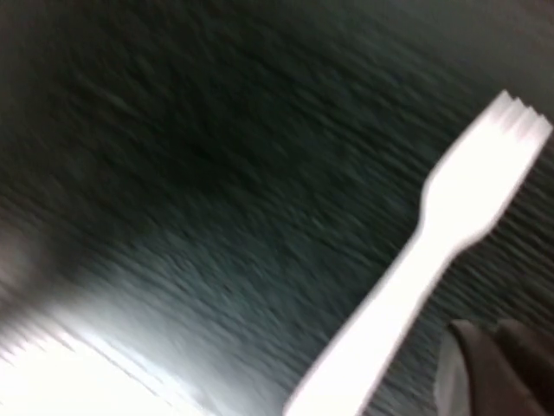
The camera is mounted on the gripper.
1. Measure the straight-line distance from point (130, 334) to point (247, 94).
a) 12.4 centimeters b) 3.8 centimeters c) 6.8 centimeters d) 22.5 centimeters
a)
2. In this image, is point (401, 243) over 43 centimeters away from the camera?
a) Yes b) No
b)
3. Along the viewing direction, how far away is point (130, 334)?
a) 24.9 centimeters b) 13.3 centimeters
a)
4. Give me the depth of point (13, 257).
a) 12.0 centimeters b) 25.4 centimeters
b)
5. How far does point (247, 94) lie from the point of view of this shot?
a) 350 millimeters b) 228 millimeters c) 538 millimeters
b)
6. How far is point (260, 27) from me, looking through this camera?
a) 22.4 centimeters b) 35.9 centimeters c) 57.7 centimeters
a)
